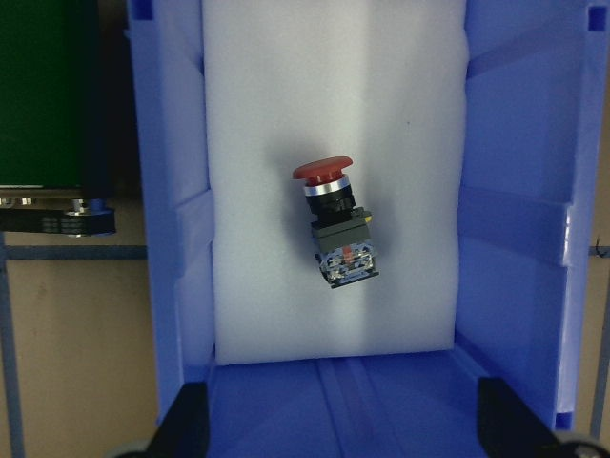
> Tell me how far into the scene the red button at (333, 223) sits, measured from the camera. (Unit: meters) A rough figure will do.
0.28
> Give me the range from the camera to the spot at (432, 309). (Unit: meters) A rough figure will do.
0.32
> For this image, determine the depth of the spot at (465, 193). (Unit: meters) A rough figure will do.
0.30
